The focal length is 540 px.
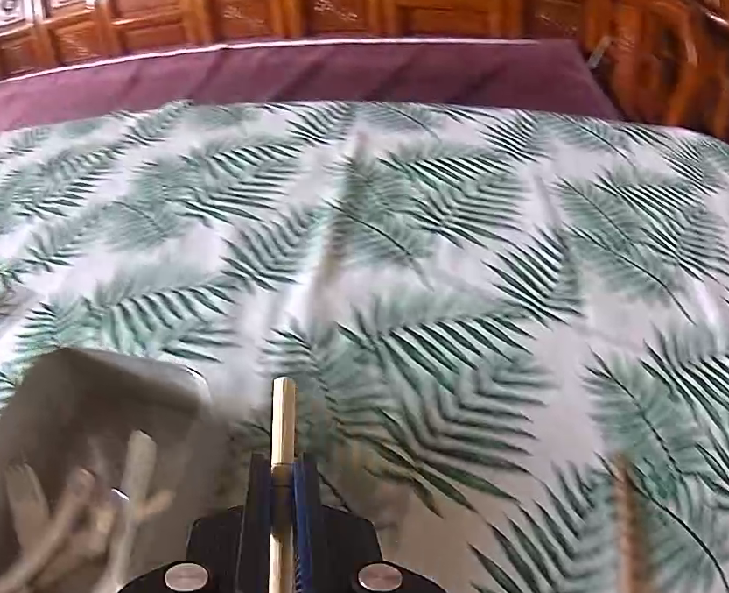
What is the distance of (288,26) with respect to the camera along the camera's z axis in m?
1.126

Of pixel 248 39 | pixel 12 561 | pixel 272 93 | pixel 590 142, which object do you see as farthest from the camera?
pixel 248 39

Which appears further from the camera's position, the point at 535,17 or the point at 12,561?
the point at 535,17

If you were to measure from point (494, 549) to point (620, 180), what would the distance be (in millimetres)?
382

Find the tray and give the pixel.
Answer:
(74, 379)

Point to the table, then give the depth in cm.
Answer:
(459, 239), 41.4 cm

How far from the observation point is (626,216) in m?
0.436

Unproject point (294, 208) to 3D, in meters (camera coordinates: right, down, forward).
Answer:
(-0.058, -0.075, 0.450)

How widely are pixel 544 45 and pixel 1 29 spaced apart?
1.445 meters

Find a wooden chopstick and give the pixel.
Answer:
(282, 423)

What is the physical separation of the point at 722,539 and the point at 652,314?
0.554 ft

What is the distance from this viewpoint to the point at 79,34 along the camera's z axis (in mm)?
1171

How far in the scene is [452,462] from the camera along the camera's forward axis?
28.3cm

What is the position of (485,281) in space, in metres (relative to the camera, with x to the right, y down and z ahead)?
(0.087, -0.011, 0.381)

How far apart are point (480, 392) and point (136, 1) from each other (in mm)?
1291

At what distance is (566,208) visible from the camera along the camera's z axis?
1.454 feet

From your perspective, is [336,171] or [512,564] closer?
[512,564]

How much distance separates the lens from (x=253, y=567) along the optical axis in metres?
0.078

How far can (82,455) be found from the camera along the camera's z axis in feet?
0.923

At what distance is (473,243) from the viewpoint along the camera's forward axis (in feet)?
1.349
